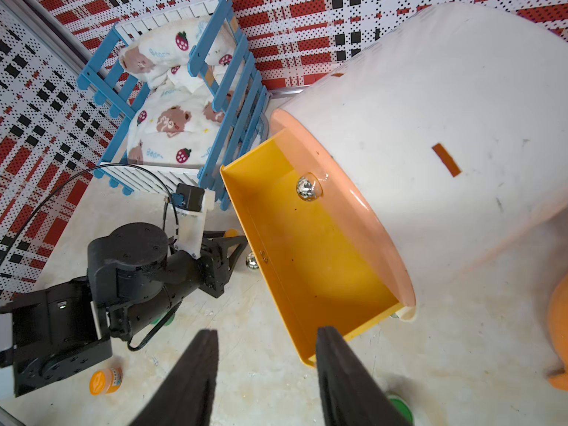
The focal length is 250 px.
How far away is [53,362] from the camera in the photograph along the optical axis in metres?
0.218

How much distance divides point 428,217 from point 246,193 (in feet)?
0.772

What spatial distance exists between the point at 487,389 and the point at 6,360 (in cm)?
47.8

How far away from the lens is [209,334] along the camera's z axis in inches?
3.44

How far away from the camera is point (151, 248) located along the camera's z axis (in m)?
0.247

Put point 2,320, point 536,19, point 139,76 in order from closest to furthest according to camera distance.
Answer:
1. point 2,320
2. point 536,19
3. point 139,76

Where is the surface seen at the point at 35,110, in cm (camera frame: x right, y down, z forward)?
(-63.1, -24.2, 57.0)

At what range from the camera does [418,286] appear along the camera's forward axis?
180mm

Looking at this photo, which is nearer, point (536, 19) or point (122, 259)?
point (122, 259)

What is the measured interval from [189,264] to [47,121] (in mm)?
635

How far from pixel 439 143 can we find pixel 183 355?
18.3 centimetres

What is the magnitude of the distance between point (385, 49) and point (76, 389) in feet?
2.150

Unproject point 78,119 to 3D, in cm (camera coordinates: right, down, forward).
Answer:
(-60.0, -25.3, 66.7)

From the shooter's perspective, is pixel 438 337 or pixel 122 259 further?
pixel 438 337

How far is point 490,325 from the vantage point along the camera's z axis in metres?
0.325

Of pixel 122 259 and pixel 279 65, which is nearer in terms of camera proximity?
pixel 122 259

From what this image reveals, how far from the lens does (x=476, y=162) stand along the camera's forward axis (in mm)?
170

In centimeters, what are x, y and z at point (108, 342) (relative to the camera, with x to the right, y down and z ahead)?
(-18.6, 12.8, 25.1)

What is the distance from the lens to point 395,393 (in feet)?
1.050

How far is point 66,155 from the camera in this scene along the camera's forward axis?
64.6 centimetres

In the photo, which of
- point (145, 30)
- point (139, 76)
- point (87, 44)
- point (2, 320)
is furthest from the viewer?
point (87, 44)

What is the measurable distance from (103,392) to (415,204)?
19.92 inches

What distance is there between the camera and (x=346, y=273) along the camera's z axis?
0.290 m
